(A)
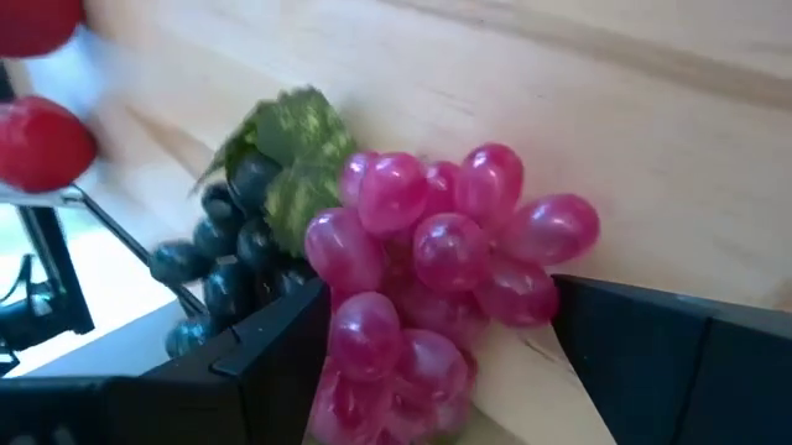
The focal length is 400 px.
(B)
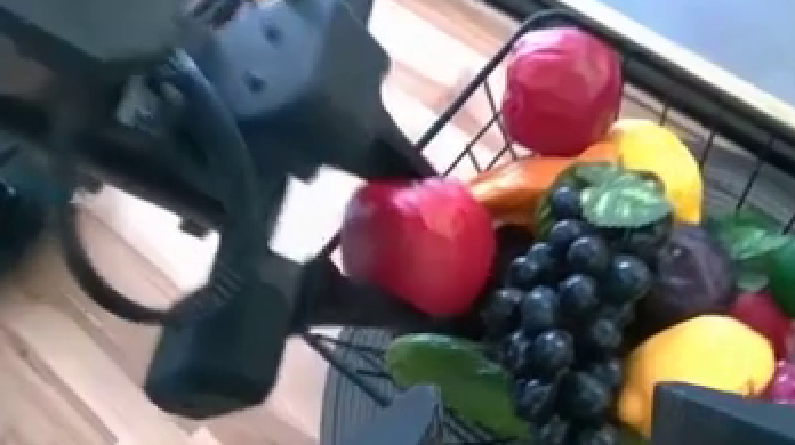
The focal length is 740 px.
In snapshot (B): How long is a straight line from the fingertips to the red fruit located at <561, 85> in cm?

The fingertips are 28.4cm from the red fruit located at <561, 85>.

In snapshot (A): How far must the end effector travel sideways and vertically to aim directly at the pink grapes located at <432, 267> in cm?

Approximately 0.4cm to the left and 1.3cm up.

